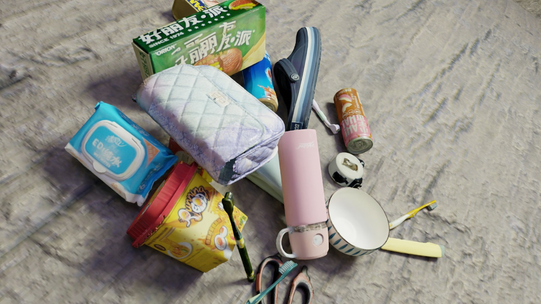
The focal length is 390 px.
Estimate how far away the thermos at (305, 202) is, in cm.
61.0
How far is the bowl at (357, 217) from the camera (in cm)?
65.9
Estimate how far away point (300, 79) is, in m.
0.75
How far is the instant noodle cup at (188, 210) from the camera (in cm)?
53.2
